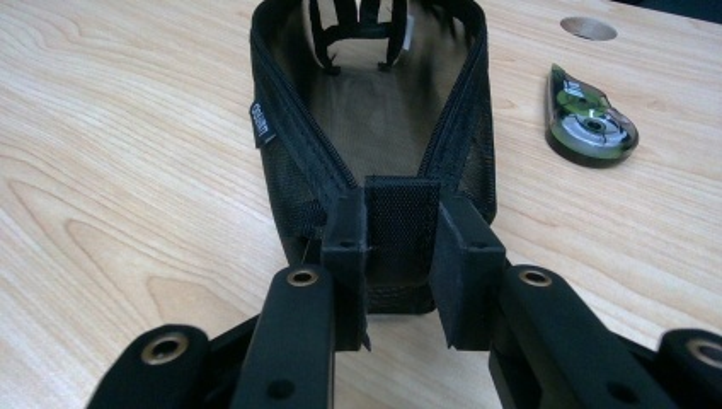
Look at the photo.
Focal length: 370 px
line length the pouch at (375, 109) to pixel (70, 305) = 19 cm
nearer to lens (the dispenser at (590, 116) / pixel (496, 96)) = the dispenser at (590, 116)
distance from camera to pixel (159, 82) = 26 cm
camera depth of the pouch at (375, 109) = 24 cm
